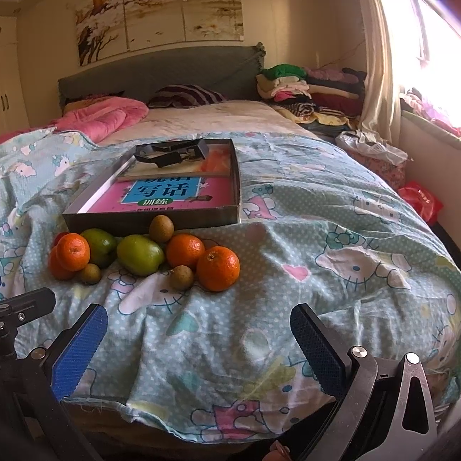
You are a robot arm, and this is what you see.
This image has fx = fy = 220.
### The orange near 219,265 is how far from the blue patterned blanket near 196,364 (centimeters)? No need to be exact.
9cm

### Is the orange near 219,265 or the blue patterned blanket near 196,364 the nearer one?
The blue patterned blanket

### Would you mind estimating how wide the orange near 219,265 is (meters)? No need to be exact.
0.04m

